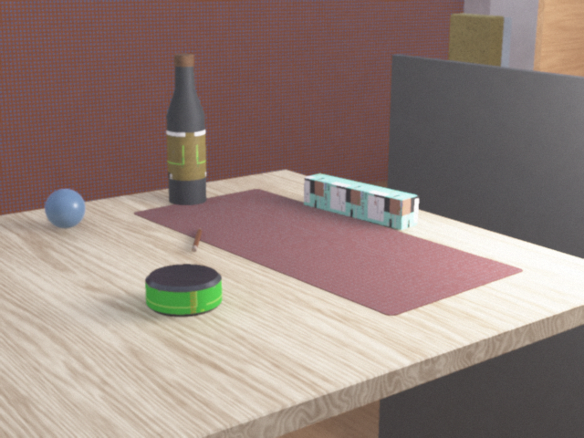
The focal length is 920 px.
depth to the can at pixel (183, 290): 0.99 meters
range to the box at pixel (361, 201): 1.36 meters
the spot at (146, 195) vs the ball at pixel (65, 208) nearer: the ball at pixel (65, 208)
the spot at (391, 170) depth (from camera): 1.86 meters
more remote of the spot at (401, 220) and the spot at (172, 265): the spot at (401, 220)
